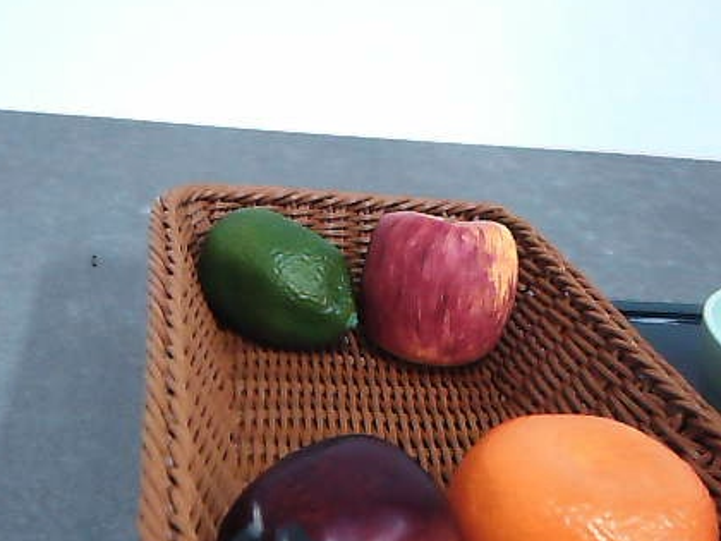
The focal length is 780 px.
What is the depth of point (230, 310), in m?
0.367
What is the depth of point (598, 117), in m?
0.740
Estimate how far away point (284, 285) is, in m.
0.346
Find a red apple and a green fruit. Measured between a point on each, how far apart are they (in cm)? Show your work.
Red apple: at (440, 277), depth ≈ 33.4 cm
Green fruit: at (277, 282), depth ≈ 34.6 cm
Offset in the image plane ≈ 7.0 cm
Depth offset = 34.6 - 33.4 = 1.2 cm
Distance = sqrt(offset in the image plane^2 + depth offset^2) = sqrt(7.0^2 + 1.2^2) = 7.1 cm
